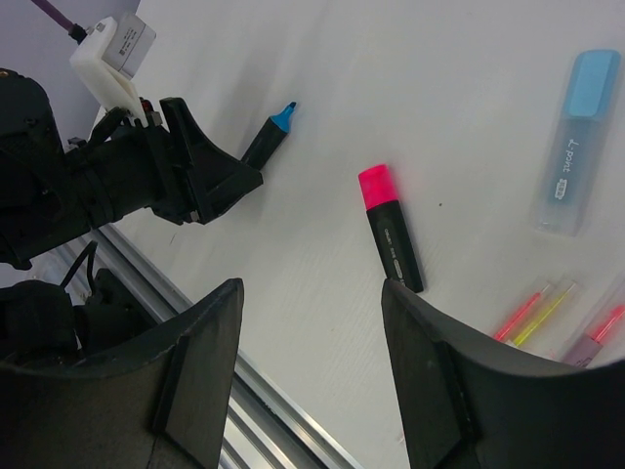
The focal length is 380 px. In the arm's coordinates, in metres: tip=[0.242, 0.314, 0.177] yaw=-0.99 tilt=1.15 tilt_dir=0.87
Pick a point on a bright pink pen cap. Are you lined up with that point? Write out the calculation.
Bright pink pen cap: at (376, 187)
Spot straight below the gripper: (435, 299)
Offset right in the image ≈ -0.035 m
Offset up in the image ≈ 0.089 m
Image right, in the arm's axes = (cos(yaw), sin(yaw)) = (cos(-0.99), sin(-0.99)) = (0.549, -0.836)
Image up, in the arm's axes = (-sin(yaw), cos(yaw)) = (0.836, 0.549)
Move = offset right × image right + offset up × image up = -0.035 × (0.549, -0.836) + 0.089 × (0.836, 0.549) = (0.055, 0.078) m
Target = tip + move = (0.242, 0.314) + (0.055, 0.078) = (0.297, 0.392) m
Length of the move = √(0.055² + 0.078²) = 0.095 m
Lined up (within 0.02 m)? 0.095 ≥ 0.02, so no
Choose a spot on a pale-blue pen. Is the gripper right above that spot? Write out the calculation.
Pale-blue pen: at (576, 142)
Spot straight below the gripper: (435, 299)
Offset right in the image ≈ 0.099 m
Offset up in the image ≈ 0.093 m
Image right, in the arm's axes = (cos(yaw), sin(yaw)) = (cos(-0.99), sin(-0.99)) = (0.549, -0.836)
Image up, in the arm's axes = (-sin(yaw), cos(yaw)) = (0.836, 0.549)
Move = offset right × image right + offset up × image up = 0.099 × (0.549, -0.836) + 0.093 × (0.836, 0.549) = (0.132, -0.032) m
Target = tip + move = (0.242, 0.314) + (0.132, -0.032) = (0.374, 0.282) m
Length of the move = √(0.132² + (-0.032)²) = 0.136 m
Lined up (within 0.02 m)? 0.136 ≥ 0.02, so no
